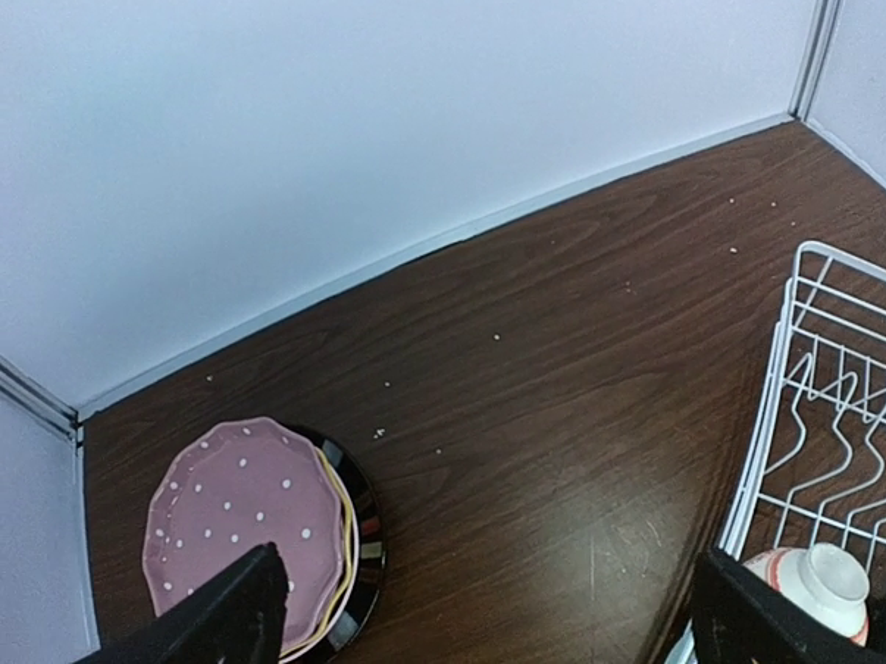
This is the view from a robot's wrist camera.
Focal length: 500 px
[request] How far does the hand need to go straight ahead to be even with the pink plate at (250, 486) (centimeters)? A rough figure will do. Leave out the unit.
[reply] 20
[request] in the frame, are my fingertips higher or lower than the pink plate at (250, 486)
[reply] lower
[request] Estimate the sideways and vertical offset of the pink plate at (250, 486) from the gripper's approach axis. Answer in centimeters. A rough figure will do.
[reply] 19 to the left, 17 down
